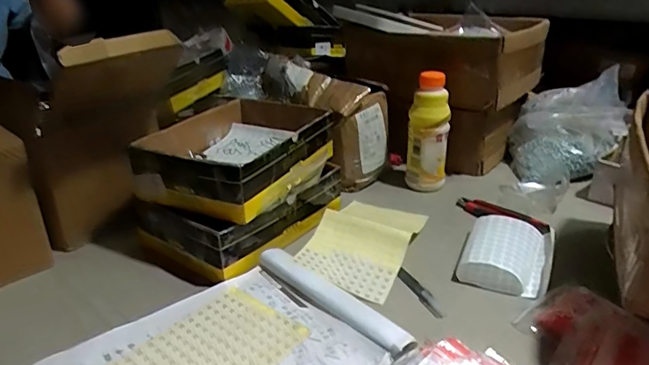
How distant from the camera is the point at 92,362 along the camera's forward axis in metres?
0.454

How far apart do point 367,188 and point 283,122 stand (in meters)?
0.185

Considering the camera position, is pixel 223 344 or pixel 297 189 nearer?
pixel 223 344

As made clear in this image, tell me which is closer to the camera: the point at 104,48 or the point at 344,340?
the point at 344,340

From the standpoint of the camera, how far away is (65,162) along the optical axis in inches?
24.39

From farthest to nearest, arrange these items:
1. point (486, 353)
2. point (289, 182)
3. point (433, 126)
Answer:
point (433, 126), point (289, 182), point (486, 353)

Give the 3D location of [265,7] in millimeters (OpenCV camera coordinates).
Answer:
(-133, -392, 1061)

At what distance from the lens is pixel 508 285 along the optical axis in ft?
1.864

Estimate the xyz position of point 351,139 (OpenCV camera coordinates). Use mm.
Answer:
(44, -69, 766)

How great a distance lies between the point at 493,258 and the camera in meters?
0.559

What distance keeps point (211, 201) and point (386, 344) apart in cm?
25.3

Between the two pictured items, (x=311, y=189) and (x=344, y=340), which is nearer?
(x=344, y=340)

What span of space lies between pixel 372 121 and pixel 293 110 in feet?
0.431

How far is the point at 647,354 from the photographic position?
42.7 cm

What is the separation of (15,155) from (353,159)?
46.9 cm

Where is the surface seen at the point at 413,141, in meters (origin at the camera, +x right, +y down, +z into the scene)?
(0.145, -0.066, 0.769)

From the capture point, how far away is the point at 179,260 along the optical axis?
1.983ft

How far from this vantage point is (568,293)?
1.737 ft

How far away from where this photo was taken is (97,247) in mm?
653

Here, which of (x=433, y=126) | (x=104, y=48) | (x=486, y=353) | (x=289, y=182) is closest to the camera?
(x=486, y=353)

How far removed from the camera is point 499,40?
722mm

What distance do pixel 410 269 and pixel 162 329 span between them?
0.297m

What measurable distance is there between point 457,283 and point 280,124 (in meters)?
0.382
